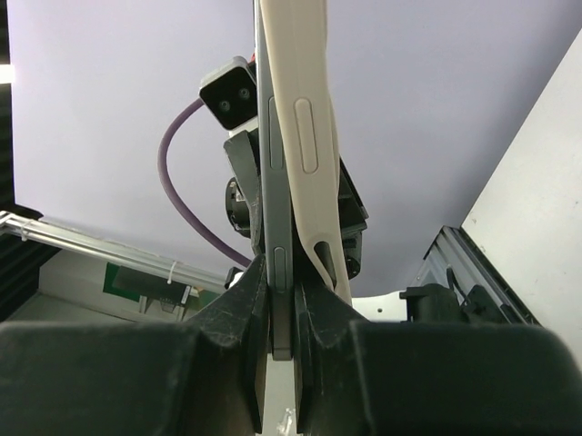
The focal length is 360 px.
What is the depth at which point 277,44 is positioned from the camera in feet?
0.257

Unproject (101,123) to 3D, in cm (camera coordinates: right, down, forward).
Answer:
(-36.3, -18.1, 68.7)

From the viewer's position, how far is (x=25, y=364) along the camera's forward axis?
3.1 cm

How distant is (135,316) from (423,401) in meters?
3.426

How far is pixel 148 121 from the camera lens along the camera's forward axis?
680mm

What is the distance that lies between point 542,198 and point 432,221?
254 mm

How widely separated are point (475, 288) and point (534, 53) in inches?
16.37

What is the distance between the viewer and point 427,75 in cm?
63.2

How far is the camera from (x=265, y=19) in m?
0.077

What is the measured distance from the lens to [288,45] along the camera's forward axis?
7.9cm

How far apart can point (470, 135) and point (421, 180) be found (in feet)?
0.396

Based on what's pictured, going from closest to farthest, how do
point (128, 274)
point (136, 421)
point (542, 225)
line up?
point (136, 421) → point (542, 225) → point (128, 274)

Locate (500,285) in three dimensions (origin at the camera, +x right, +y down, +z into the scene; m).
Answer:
(0.328, 0.107, 0.550)

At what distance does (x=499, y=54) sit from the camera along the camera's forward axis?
611 millimetres

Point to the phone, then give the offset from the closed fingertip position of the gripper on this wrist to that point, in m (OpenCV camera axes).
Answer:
[277,228], offset (0.000, -0.015, -0.046)

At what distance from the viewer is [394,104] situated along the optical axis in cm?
65.7

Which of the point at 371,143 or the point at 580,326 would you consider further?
the point at 371,143

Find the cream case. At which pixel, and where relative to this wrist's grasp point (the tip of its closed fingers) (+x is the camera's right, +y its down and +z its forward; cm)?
(306, 136), offset (0.7, -3.8, -6.1)

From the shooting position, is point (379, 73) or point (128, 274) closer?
point (379, 73)
